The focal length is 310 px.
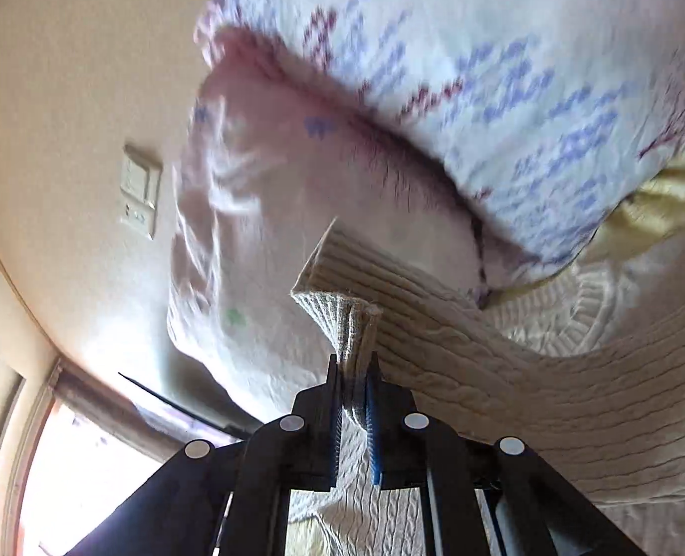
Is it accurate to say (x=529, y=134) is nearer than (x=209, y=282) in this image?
Yes

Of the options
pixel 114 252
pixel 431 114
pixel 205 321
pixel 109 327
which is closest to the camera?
pixel 431 114

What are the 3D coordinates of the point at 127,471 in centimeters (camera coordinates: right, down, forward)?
(-227.4, 198.6, 213.4)

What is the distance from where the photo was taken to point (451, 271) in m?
0.272

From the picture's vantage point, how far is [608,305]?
0.152 m

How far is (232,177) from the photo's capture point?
9.79 inches

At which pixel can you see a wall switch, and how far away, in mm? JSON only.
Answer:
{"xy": [139, 195], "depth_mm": 409}

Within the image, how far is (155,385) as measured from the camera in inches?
49.41

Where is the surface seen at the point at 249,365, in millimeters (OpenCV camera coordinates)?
(-110, 102, 341)

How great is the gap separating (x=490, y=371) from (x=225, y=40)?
1.020 ft

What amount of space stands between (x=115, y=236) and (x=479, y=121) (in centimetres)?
64.8

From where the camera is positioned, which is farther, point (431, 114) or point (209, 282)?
point (209, 282)

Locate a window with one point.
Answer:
(85, 465)

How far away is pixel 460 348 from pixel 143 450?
136.68 inches

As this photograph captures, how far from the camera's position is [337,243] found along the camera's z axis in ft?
0.425

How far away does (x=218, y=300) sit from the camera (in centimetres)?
30.3

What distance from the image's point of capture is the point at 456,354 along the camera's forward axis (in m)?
0.136

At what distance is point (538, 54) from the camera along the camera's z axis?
0.102 meters

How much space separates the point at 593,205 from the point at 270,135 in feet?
0.865
